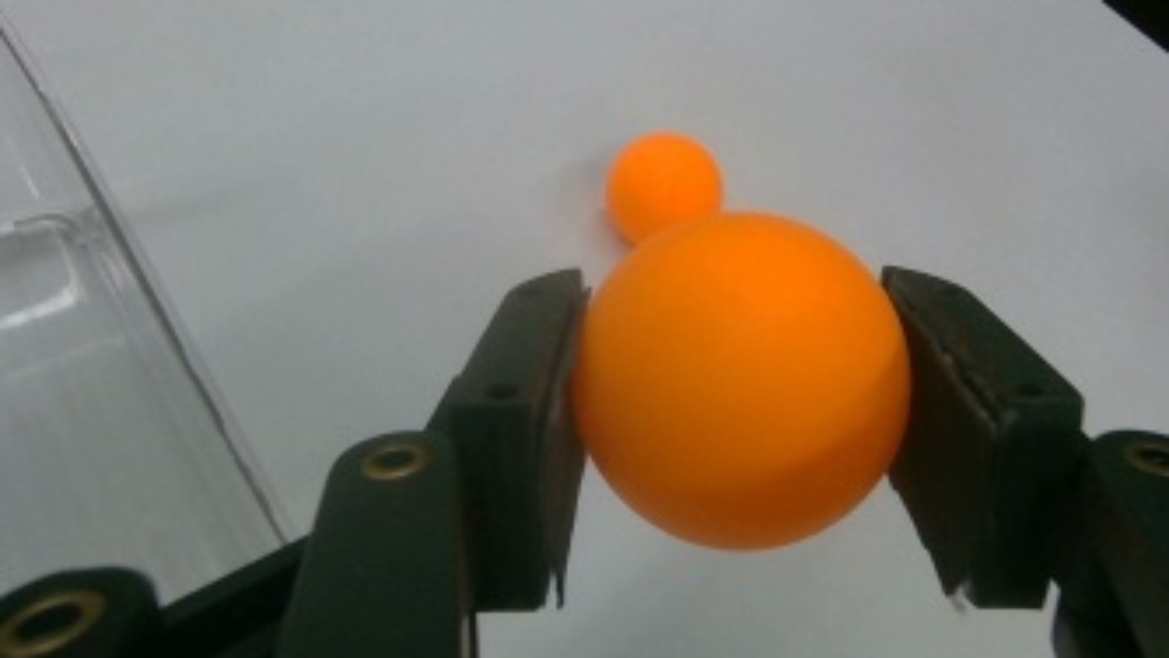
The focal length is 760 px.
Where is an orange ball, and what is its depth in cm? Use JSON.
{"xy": [743, 365], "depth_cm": 6.7}
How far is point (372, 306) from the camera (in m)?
0.227
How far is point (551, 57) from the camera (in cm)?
31.2
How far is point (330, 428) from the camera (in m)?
0.203
